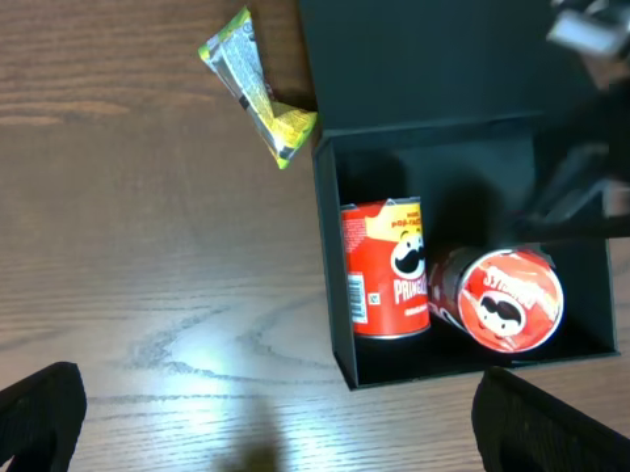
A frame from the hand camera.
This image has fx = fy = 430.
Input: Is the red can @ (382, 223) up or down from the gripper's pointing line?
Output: down
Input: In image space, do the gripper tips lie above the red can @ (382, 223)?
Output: no
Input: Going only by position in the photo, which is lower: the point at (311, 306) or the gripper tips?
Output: the gripper tips
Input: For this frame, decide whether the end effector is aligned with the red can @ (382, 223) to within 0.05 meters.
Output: no
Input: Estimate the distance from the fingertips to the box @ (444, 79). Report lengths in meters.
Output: 0.272
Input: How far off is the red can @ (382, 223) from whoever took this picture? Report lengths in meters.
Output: 0.308
